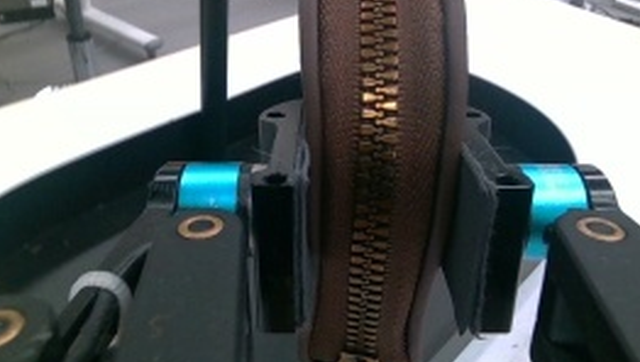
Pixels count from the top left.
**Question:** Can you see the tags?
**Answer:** no

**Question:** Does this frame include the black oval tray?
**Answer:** yes

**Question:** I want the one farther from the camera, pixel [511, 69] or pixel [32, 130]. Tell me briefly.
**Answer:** Pixel [511, 69], I'd say.

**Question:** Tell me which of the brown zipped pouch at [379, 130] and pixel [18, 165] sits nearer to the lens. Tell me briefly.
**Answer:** The brown zipped pouch at [379, 130] is closer to the camera.

